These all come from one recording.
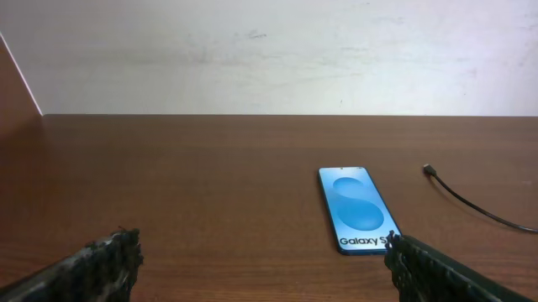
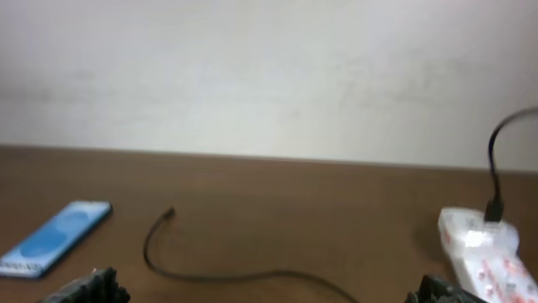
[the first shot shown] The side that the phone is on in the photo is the right.
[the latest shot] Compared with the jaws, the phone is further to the left in the image.
